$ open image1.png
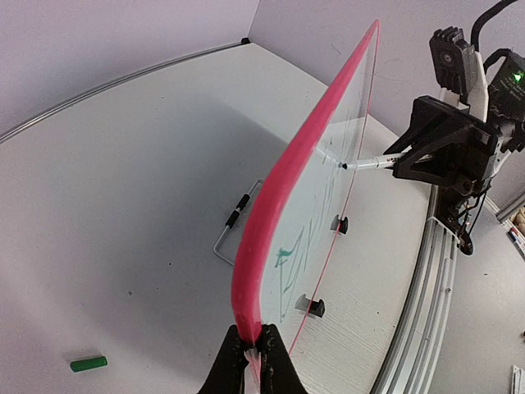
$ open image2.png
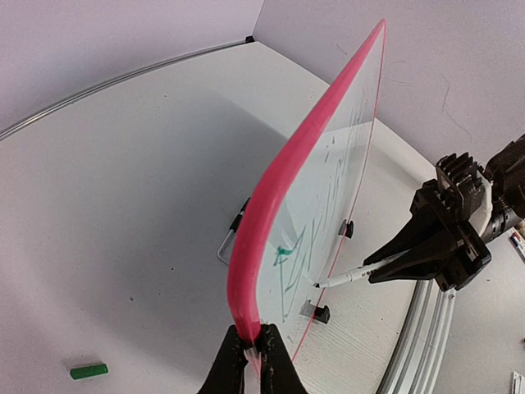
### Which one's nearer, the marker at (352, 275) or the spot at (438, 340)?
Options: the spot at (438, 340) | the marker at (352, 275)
the marker at (352, 275)

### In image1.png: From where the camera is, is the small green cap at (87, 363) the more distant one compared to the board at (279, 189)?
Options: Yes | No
Yes

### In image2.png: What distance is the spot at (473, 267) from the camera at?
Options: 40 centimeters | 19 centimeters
19 centimeters

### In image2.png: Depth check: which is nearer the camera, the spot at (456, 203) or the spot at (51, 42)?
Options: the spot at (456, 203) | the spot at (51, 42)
the spot at (456, 203)

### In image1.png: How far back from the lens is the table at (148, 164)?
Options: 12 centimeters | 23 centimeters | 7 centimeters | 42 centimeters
42 centimeters

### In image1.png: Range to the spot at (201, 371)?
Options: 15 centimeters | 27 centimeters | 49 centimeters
27 centimeters

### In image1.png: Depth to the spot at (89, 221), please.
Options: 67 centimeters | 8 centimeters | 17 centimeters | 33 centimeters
33 centimeters

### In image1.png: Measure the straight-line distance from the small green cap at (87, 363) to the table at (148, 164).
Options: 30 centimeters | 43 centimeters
30 centimeters

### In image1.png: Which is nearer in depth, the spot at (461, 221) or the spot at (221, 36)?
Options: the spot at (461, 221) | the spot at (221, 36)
the spot at (461, 221)

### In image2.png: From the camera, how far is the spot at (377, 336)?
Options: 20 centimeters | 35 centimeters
35 centimeters

